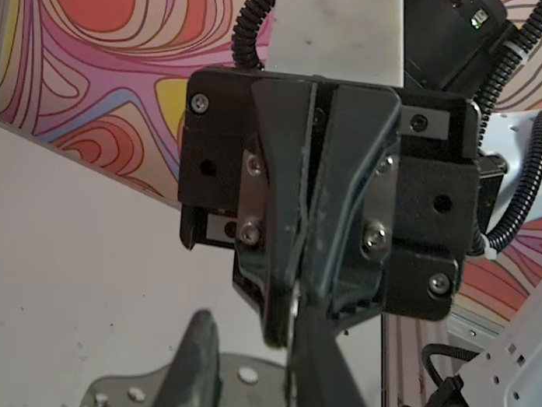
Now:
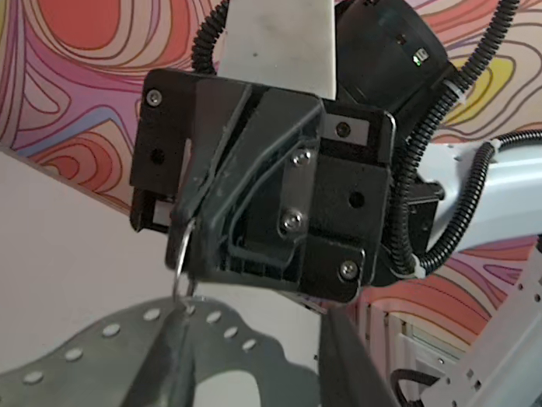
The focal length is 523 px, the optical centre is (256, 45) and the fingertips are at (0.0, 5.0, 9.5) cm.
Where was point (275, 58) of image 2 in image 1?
[333, 46]
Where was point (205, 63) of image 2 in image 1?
[249, 54]
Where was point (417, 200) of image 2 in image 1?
[481, 175]
